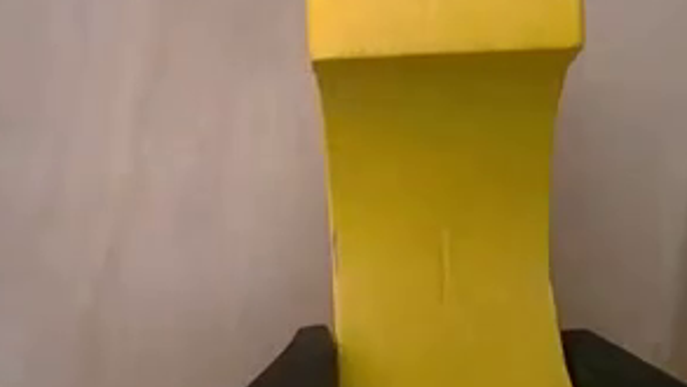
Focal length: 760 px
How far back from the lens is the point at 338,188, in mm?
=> Around 92 millimetres
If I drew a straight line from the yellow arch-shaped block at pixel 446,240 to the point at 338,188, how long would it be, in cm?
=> Around 1.4 centimetres
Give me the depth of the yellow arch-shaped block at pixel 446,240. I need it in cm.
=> Around 9.0 centimetres
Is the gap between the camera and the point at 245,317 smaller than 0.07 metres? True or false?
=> False
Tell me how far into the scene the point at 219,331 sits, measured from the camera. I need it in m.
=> Around 0.124 metres
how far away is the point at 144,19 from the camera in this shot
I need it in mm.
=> Around 128 millimetres
